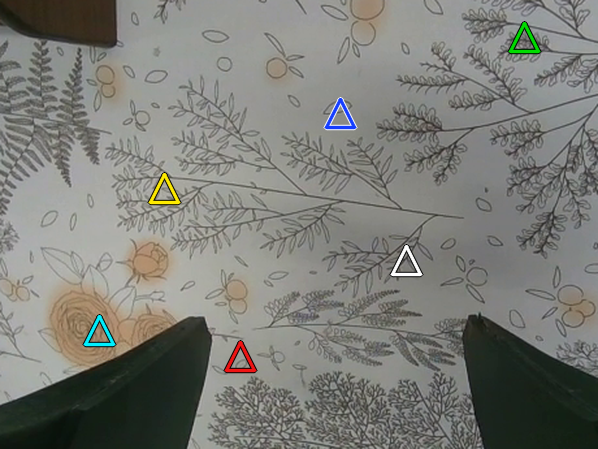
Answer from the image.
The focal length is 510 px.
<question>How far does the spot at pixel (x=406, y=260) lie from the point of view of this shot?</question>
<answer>20.9 cm.</answer>
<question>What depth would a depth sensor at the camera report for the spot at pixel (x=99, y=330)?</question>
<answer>26.2 cm.</answer>
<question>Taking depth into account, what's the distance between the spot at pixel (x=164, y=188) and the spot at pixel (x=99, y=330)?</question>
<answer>8.5 cm.</answer>
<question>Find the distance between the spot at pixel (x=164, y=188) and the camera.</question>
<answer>23.5 cm.</answer>
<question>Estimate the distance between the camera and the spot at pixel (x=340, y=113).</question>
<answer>20.6 cm.</answer>
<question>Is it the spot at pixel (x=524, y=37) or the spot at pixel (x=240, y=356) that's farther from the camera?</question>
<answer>The spot at pixel (x=240, y=356).</answer>
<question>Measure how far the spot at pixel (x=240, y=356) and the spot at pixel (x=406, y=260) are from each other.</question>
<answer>9.2 cm.</answer>
